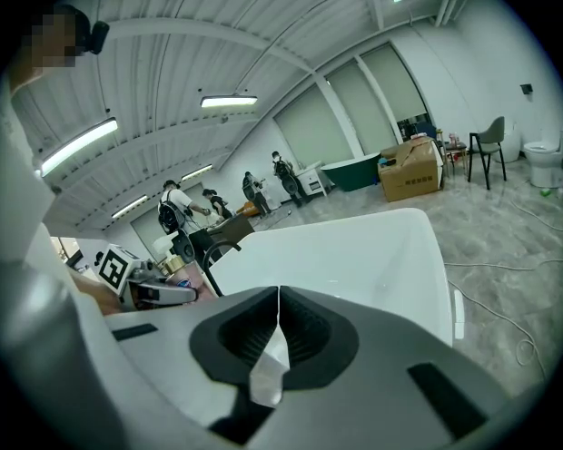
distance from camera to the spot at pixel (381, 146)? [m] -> It's roughly 2.37 meters from the lens.
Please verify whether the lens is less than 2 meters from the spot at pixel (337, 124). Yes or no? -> no
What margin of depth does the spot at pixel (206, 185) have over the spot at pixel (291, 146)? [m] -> Approximately 1.23 meters.
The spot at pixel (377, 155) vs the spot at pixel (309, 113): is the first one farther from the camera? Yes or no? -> no
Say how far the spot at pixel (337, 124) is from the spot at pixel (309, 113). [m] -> The distance is about 0.77 meters.
